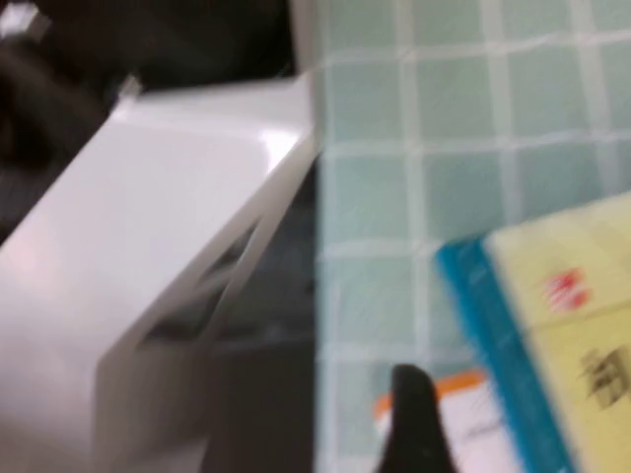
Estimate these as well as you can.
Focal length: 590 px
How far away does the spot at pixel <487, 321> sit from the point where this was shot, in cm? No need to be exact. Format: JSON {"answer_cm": 20}
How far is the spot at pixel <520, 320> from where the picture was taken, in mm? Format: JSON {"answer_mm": 200}
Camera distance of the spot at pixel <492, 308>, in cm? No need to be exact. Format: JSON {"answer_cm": 20}
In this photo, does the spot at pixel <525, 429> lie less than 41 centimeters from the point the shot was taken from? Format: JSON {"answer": true}
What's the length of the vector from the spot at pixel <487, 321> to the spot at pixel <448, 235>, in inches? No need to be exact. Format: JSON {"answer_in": 2}
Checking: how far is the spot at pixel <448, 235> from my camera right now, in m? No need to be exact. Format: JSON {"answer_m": 0.25}
